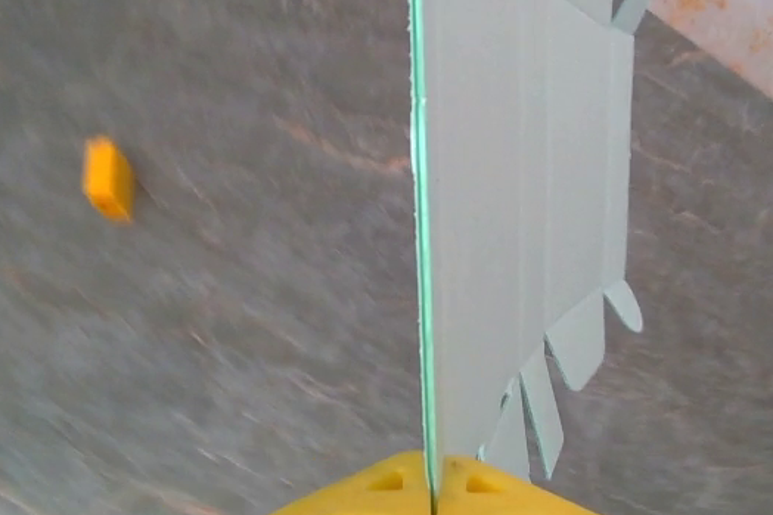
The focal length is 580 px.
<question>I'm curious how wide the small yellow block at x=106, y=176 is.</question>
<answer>0.031 m</answer>
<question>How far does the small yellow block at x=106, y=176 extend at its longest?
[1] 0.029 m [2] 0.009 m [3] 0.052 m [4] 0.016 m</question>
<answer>3</answer>
